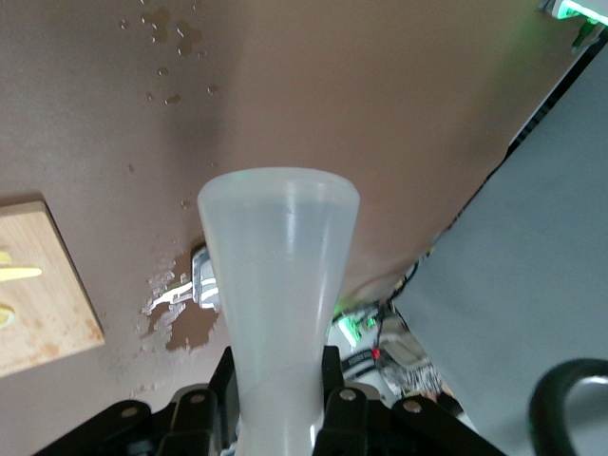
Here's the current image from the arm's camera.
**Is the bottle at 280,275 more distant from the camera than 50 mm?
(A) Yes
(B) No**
(A)

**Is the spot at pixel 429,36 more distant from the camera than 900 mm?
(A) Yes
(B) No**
(B)

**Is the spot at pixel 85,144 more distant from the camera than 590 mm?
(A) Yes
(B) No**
(B)

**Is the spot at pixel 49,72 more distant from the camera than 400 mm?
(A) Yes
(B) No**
(B)

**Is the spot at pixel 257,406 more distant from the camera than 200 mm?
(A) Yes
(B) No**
(B)

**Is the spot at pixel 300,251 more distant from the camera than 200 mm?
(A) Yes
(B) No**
(B)

